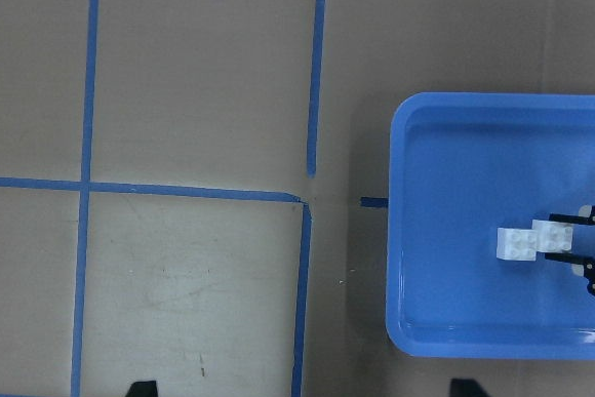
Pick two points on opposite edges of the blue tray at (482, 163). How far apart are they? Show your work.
Actual size ~ 26.5 cm
Edges: (490, 94), (490, 357)
Size in pixels = 357 - 94 = 263 px
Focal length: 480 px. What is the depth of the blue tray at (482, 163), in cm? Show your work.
Distance from the camera = focal length * actual size / size in pixels = 480 * 26.5 / 263 = 48.4 cm
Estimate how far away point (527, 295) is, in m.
0.509
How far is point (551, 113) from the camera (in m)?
0.483
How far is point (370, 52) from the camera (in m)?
0.505
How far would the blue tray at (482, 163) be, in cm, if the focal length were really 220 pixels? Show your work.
Distance from the camera = focal length * actual size / size in pixels = 220 * 26.5 / 263 = 22.2 cm
